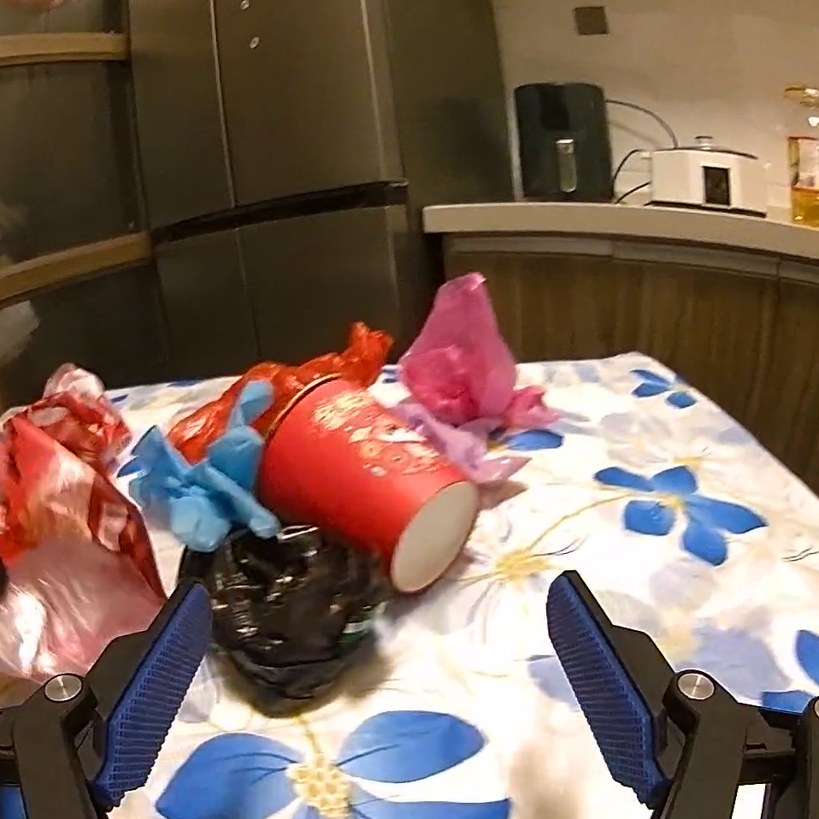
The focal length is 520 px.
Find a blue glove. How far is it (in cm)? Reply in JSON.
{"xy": [206, 487], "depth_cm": 18.9}
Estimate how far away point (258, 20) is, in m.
0.73
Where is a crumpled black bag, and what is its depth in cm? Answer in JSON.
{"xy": [291, 615], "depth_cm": 15.6}
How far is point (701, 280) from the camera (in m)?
0.69
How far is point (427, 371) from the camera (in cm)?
32.8
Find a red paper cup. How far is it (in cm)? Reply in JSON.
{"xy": [368, 487], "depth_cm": 19.1}
